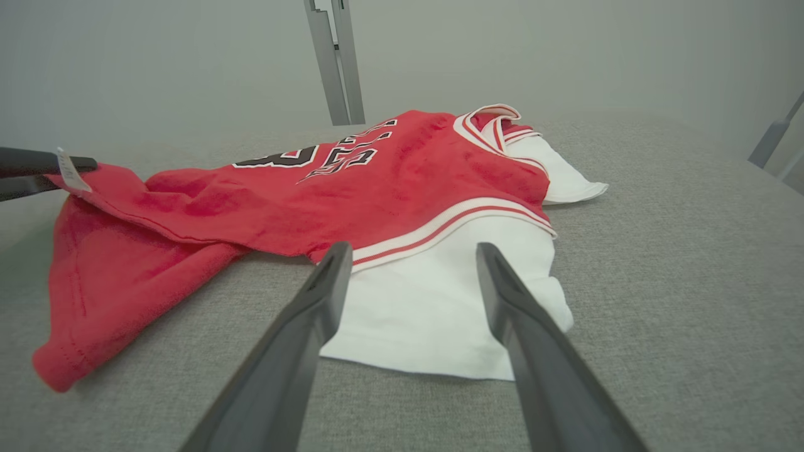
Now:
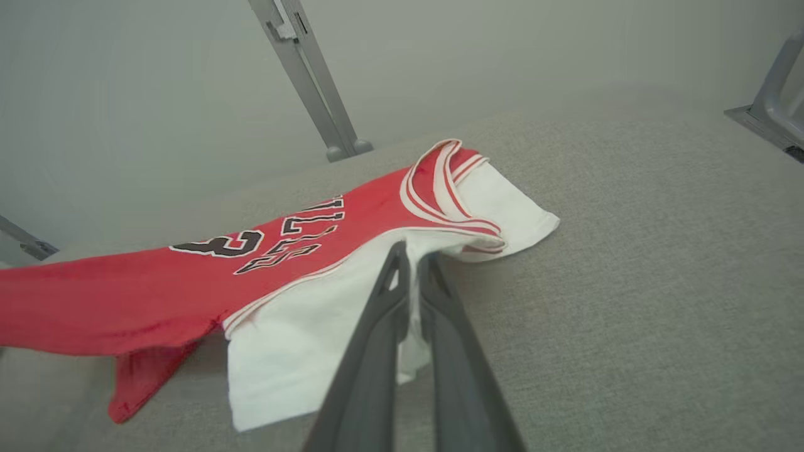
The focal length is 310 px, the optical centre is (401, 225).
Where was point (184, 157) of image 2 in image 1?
[180, 102]
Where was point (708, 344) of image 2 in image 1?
[734, 311]
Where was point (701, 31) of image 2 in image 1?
[701, 97]
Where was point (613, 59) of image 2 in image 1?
[619, 105]
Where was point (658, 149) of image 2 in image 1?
[673, 155]
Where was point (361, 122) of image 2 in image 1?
[372, 109]
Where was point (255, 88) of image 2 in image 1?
[275, 48]
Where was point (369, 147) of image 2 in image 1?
hidden
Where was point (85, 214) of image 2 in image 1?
[55, 140]
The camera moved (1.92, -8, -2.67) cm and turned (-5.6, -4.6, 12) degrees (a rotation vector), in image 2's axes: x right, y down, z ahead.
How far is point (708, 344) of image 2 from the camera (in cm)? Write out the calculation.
Match in image 1: (734, 311)
Lens distortion: too large to triangulate
Estimated depth ≈ 17.8 cm
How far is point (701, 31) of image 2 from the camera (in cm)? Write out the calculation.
Match in image 1: (701, 97)
Lens distortion: too large to triangulate
Estimated depth ≈ 57.6 cm
